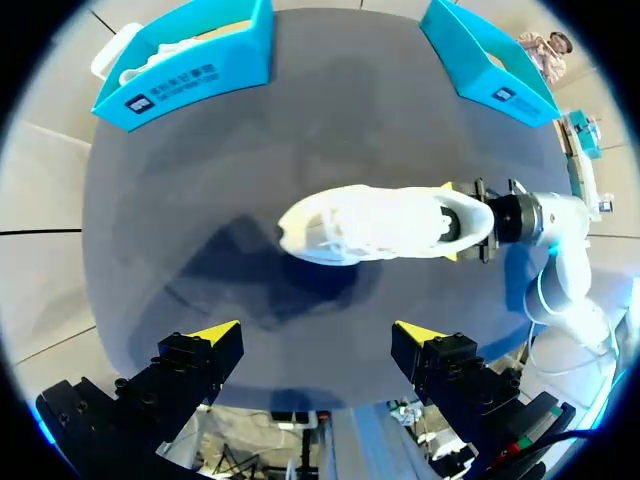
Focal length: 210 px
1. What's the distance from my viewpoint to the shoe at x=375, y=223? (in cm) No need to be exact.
23 cm
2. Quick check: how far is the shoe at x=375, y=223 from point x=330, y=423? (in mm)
796 mm
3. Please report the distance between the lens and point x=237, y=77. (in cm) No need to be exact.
26 cm
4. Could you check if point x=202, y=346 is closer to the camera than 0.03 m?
No
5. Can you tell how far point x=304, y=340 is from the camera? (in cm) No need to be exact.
32 cm
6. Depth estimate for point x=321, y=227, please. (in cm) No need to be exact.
24 cm
